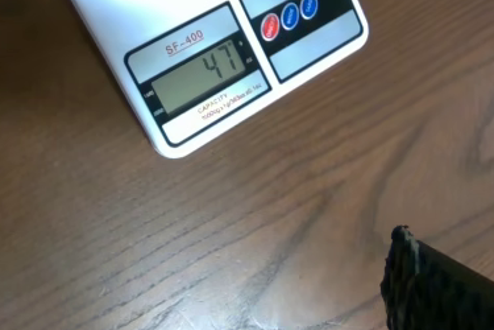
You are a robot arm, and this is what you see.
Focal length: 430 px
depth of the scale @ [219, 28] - 23.2 cm
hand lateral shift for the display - right: 1.7 cm
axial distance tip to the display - 14.7 cm
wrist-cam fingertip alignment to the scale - right: 1.8 cm, up: 1.0 cm
